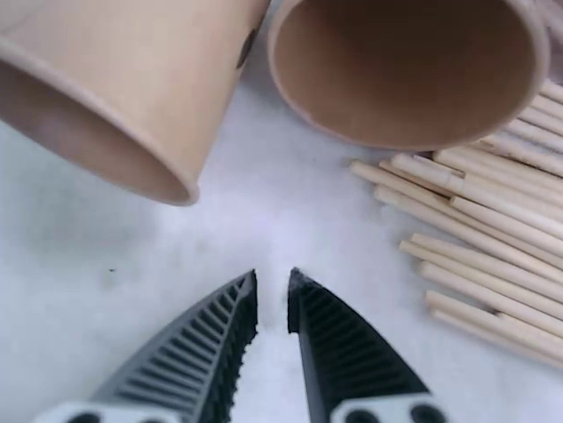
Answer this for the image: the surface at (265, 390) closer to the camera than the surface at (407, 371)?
No.
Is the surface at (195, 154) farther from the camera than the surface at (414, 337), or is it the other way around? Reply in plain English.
That would be the surface at (414, 337).
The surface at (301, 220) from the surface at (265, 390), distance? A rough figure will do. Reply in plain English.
Roughly 6 cm.
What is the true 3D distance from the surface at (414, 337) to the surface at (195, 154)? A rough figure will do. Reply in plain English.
It's about 10 cm.
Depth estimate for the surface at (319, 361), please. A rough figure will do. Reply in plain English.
9 cm, roughly.
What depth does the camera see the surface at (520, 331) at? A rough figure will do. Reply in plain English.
Around 13 cm.
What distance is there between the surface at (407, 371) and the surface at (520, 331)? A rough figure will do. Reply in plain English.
It comes to 7 cm.
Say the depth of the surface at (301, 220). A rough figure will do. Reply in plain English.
About 14 cm.
